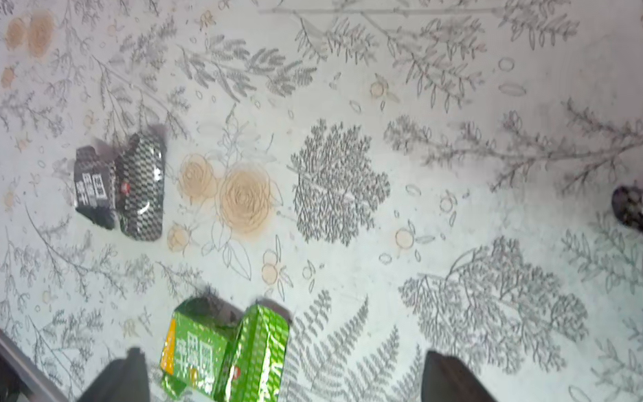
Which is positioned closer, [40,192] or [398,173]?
[398,173]

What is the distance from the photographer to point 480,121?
8.82 inches

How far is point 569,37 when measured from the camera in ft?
0.68

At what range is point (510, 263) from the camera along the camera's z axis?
22.0 centimetres

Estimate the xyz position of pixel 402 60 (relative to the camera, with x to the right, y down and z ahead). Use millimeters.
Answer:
(41, -70, 239)

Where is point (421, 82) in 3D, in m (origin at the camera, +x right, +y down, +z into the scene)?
(0.050, -0.057, 0.235)

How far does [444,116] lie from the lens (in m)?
0.23

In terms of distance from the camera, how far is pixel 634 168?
20.0 centimetres

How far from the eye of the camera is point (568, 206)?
0.21 m

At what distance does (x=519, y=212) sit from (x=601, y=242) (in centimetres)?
3.1

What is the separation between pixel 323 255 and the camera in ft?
0.85

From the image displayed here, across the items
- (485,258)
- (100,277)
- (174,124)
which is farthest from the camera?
(100,277)

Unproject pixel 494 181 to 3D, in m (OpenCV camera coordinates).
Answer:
(0.079, -0.010, 0.222)

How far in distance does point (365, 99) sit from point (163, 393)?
21.6 cm

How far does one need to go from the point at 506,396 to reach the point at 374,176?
0.11 m

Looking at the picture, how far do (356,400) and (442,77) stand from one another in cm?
15.7

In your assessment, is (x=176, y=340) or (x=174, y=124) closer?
(x=176, y=340)

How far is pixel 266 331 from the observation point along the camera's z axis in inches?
10.55

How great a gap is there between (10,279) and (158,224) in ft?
0.58

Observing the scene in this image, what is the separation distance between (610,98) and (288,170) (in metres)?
0.16

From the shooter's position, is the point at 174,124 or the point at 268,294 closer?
the point at 268,294

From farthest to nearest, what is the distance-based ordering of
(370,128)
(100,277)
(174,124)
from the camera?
(100,277), (174,124), (370,128)

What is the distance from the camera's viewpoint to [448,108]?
0.754 feet
